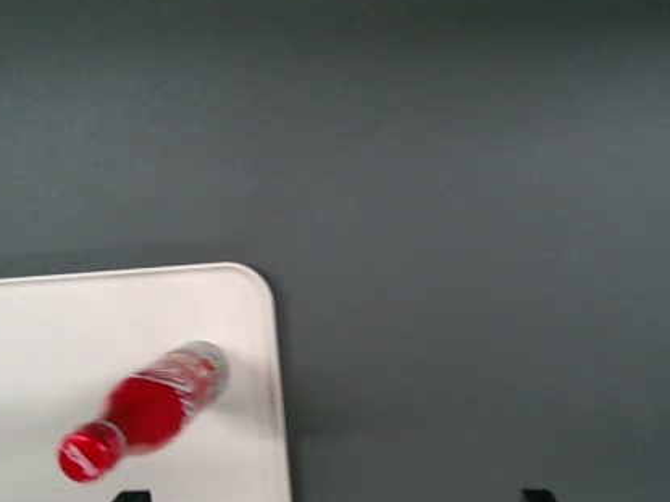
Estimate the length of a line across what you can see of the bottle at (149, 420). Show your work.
True size ≈ 4.6 cm
Edge pixels: (117, 385), (169, 441)
Size in pixels = sqrt((169 - 117)^2 + (441 - 385)^2) = 76 px
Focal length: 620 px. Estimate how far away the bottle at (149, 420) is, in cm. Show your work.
Distance = focal length * true size / size in pixels = 620 * 4.6 / 76 = 37.5 cm
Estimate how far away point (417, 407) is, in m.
0.488
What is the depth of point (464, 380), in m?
0.486
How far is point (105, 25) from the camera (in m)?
0.466
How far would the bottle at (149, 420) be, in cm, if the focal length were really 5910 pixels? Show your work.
Distance = focal length * true size / size in pixels = 5910 * 4.6 / 76 = 357.7 cm
